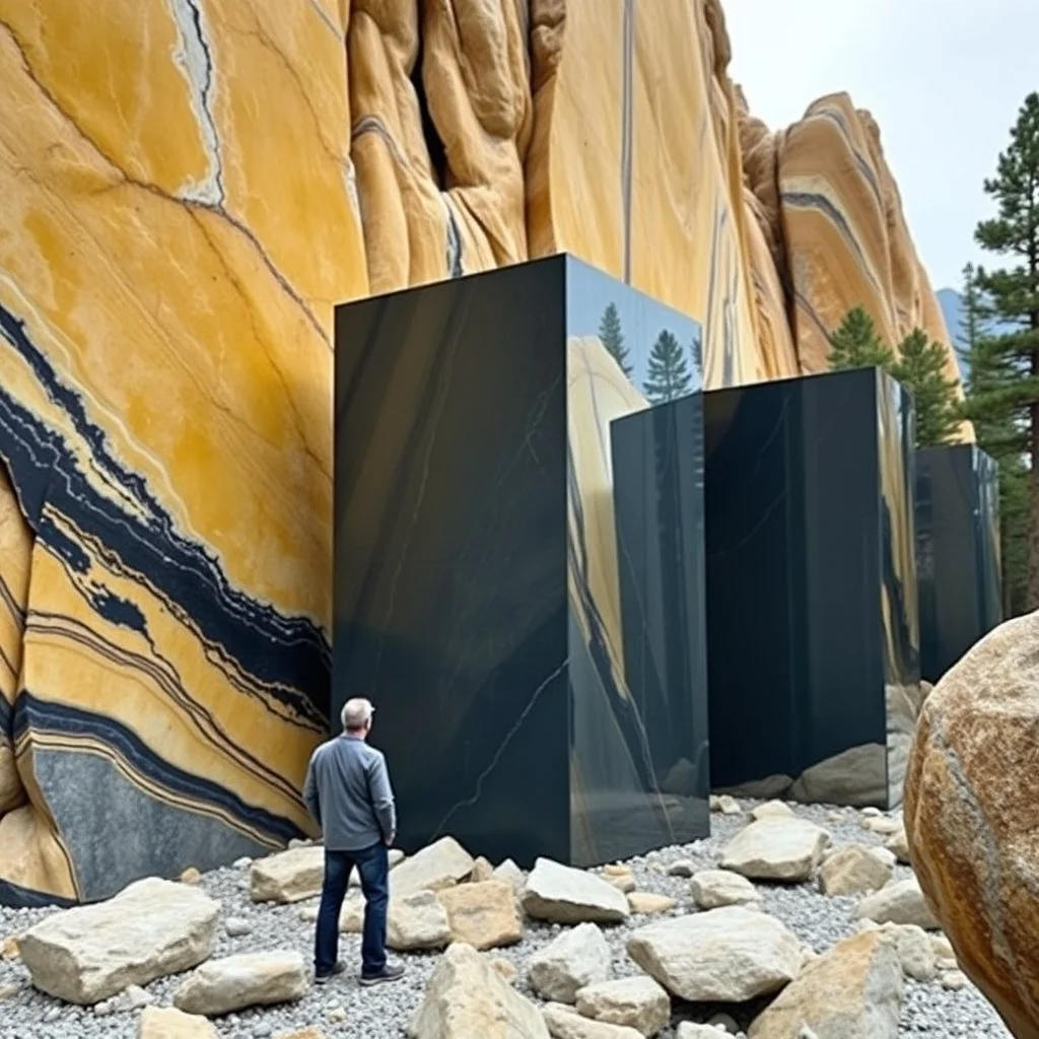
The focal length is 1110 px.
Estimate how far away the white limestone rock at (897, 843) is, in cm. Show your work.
Endpoints: (898, 828), (907, 865)
Physical size ≈ 21.7 cm
Size in the image = √((907 − 898)² + (865 − 828)²) = 38 px
Distance from the camera = focal length × physical size / size in the image = 1110 × 21.7 / 38 = 633.9 cm
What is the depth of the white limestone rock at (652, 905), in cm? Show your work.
Endpoints: (627, 900), (677, 907)
Physical size ≈ 23.4 cm
Size in the image = √((677 − 627)² + (907 − 900)²) = 50 px
Distance from the camera = focal length × physical size / size in the image = 1110 × 23.4 / 50 = 519.5 cm
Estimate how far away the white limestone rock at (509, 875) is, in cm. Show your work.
Endpoints: (491, 869), (523, 890)
Physical size ≈ 19.3 cm
Size in the image = √((523 − 491)² + (890 − 869)²) = 38 px
Distance from the camera = focal length × physical size / size in the image = 1110 × 19.3 / 38 = 563.8 cm
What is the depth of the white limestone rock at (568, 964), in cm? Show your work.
Endpoints: (533, 990), (606, 940)
Physical size ≈ 32.6 cm
Size in the image = √((606 − 533)² + (990 − 940)²) = 88 px
Distance from the camera = focal length × physical size / size in the image = 1110 × 32.6 / 88 = 411.2 cm
